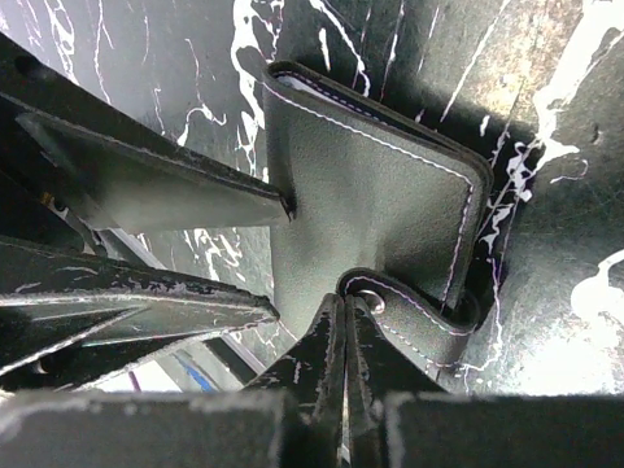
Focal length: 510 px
Q: How far do you reckon the point at column 157, row 305 is from the point at column 99, row 174? Use cm. Just the number.
A: 4.7
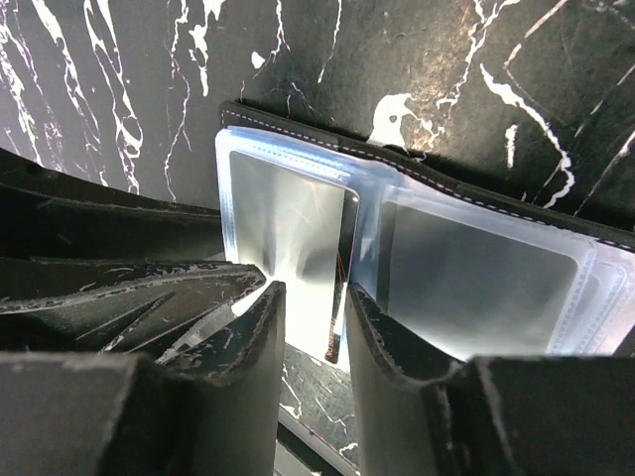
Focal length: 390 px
Q: How far do you reckon the point at column 531, row 170 is from the point at column 487, row 319? Use cm. Just the number.
A: 4.6
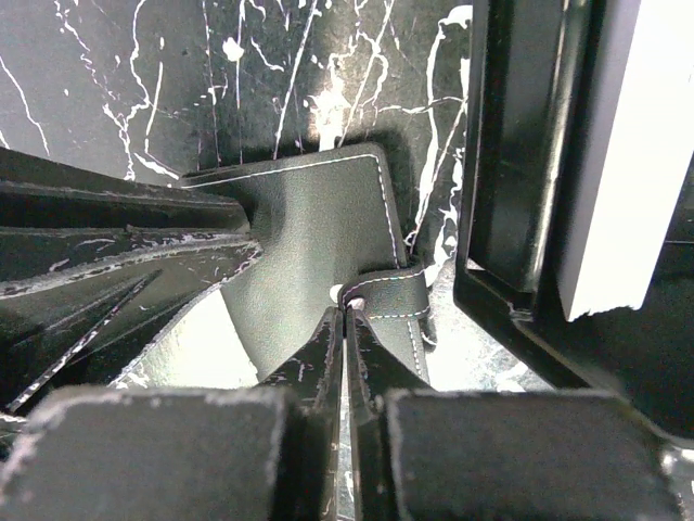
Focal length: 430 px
Q: How far do you reckon the point at column 334, row 277 is from the point at column 564, row 194? Use cm. Just the number.
A: 8.3
